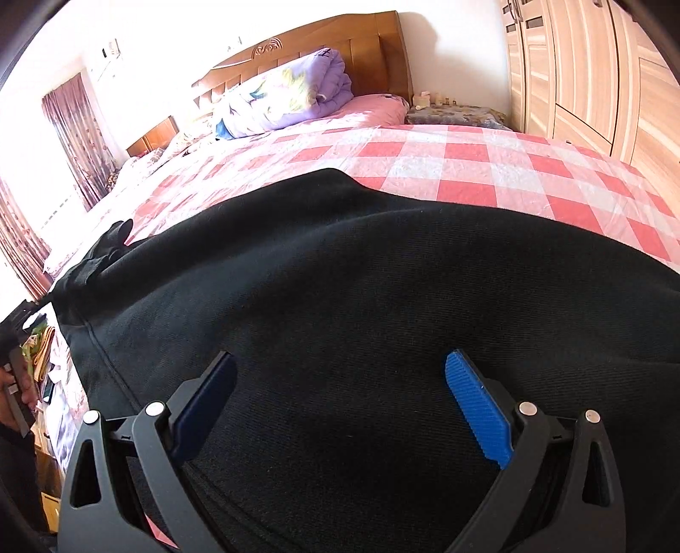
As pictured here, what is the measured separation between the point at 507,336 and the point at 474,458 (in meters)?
0.064

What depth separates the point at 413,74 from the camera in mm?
1201

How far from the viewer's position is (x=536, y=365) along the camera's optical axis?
100 mm

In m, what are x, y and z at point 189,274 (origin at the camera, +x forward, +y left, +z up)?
(0.217, 0.144, 0.008)

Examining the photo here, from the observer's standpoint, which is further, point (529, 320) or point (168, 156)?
point (168, 156)

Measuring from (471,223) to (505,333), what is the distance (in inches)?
3.09

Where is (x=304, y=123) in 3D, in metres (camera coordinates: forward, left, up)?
(1.031, 0.174, 0.726)

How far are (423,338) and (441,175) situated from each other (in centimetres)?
20.3

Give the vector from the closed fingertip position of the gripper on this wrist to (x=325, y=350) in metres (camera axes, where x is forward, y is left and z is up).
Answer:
(0.012, 0.010, -0.001)

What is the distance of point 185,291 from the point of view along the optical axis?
0.662 ft

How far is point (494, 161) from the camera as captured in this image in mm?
257

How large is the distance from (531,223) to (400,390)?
0.144m

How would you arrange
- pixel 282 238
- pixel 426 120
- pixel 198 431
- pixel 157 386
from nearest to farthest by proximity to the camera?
pixel 198 431 < pixel 157 386 < pixel 282 238 < pixel 426 120

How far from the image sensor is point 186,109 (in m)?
1.839

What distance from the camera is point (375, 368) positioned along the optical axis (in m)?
0.127

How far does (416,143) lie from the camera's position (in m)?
0.325

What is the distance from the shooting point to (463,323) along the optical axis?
128 millimetres

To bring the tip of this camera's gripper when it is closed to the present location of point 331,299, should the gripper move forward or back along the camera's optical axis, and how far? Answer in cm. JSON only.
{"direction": "forward", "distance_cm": 3.3}

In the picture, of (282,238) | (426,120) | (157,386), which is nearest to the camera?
(157,386)

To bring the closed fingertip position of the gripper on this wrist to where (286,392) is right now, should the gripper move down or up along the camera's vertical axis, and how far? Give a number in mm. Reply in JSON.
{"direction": "down", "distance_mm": 22}

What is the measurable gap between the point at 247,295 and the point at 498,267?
171 mm

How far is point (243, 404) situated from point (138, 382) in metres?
0.111

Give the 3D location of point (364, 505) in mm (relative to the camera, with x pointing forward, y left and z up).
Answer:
(83, -10, -96)

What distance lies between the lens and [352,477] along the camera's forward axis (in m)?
0.093

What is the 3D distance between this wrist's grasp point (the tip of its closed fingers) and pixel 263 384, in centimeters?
5.0

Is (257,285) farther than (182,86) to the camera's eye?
No

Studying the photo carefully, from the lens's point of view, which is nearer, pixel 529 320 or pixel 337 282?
pixel 529 320
